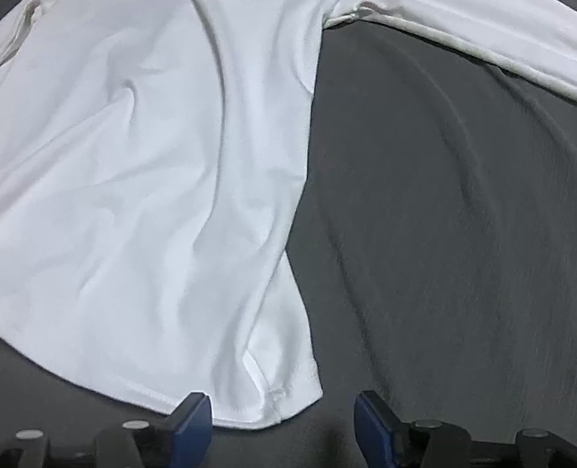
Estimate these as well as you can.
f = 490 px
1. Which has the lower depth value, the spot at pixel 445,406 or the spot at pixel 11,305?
The spot at pixel 445,406.
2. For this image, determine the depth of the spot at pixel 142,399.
~196 mm.
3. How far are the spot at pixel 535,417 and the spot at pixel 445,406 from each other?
~40 mm.
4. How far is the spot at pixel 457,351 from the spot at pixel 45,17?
~492 mm.
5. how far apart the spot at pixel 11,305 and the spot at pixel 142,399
~97 mm.
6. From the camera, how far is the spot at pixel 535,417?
~173 mm.
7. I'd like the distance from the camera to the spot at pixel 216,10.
~379 mm.
